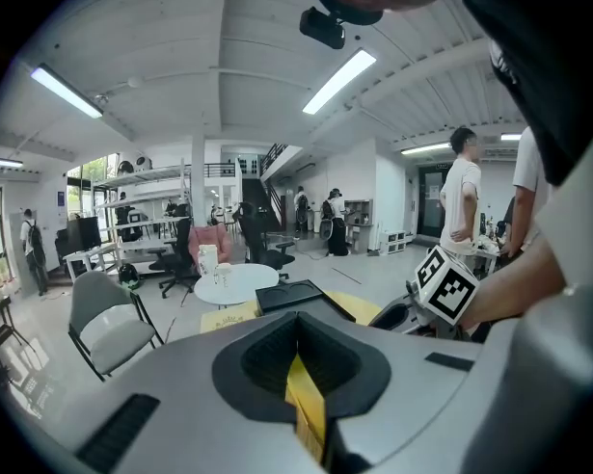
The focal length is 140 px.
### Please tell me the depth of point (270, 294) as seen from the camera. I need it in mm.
~447 mm

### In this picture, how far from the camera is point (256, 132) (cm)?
~266.6 cm

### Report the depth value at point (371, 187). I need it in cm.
~318.1 cm

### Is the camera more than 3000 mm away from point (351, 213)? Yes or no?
yes

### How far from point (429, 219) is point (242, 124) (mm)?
~5889 mm

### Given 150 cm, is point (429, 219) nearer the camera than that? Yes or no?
no

